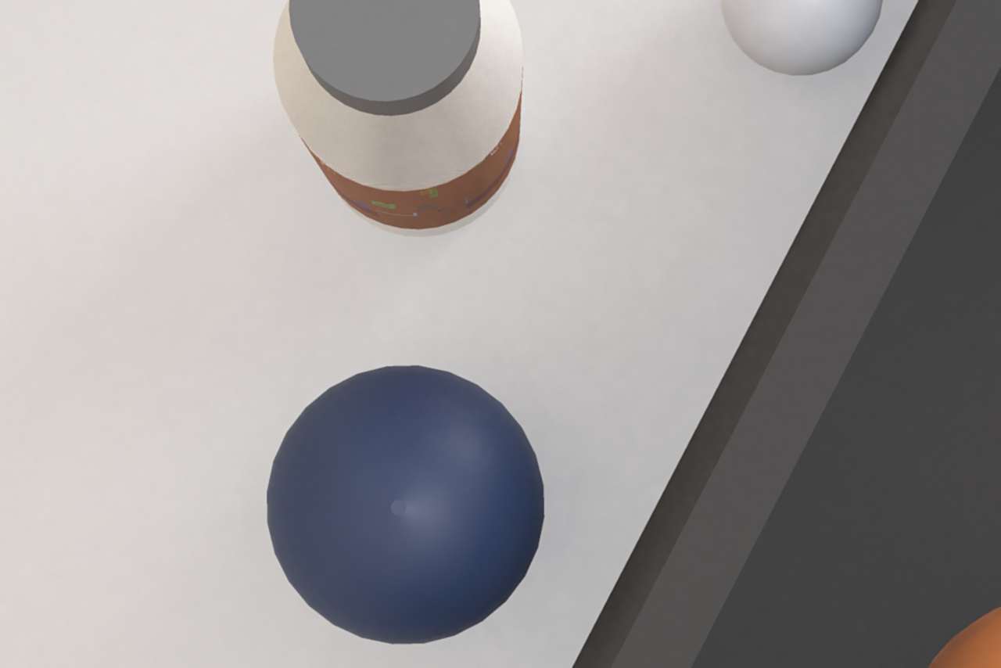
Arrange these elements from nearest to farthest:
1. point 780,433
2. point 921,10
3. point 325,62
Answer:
1. point 325,62
2. point 780,433
3. point 921,10

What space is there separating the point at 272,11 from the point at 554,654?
0.155m

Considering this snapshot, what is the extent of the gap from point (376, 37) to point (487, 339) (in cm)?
13.2

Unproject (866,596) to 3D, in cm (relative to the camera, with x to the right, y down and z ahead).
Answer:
(8.0, 5.7, 41.2)

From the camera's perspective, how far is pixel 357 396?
37.3 cm

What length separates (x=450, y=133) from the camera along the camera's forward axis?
0.324 metres

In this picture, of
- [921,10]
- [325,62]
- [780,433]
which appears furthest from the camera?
[921,10]

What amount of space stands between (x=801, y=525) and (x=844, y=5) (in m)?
0.112

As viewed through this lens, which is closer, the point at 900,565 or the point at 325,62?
the point at 325,62

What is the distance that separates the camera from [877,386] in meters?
0.415

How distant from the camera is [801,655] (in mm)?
411

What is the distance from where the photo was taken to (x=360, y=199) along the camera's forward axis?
0.373 m

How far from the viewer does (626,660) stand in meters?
0.340

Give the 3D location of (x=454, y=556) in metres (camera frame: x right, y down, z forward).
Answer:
(-0.009, 0.043, 0.363)

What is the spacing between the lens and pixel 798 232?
41.7 centimetres

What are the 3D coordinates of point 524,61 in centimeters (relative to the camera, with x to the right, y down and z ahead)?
(0.5, -6.1, 42.3)

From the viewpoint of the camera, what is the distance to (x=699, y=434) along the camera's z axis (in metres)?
0.403

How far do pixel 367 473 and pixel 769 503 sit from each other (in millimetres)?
77

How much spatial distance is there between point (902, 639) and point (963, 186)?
10.0 centimetres

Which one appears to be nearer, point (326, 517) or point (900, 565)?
point (326, 517)

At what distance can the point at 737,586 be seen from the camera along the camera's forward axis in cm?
41.2

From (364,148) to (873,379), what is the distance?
0.474 ft

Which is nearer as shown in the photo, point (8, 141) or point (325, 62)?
point (325, 62)
